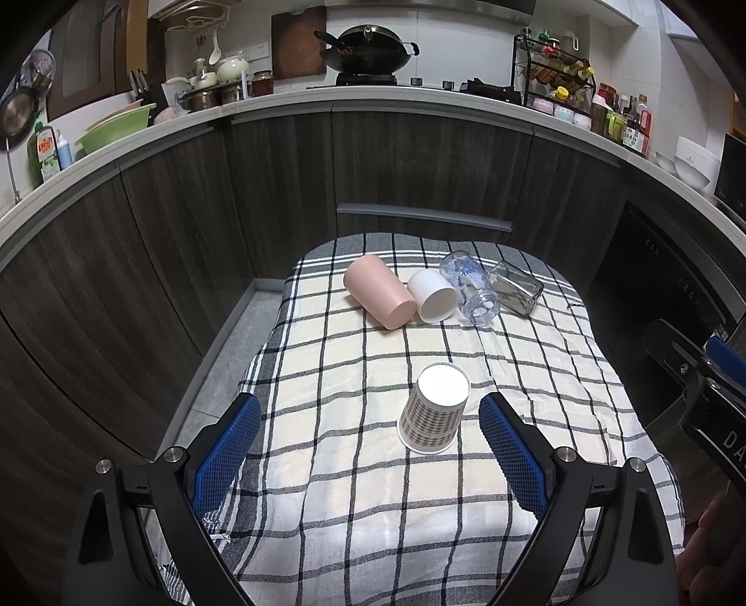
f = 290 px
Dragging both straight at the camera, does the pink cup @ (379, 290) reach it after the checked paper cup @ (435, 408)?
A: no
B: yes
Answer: B: yes
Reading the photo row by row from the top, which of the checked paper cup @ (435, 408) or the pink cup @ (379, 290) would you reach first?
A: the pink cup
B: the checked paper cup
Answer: A: the pink cup
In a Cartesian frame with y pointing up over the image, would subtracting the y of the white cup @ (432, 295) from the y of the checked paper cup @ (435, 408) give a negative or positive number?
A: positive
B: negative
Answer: B: negative
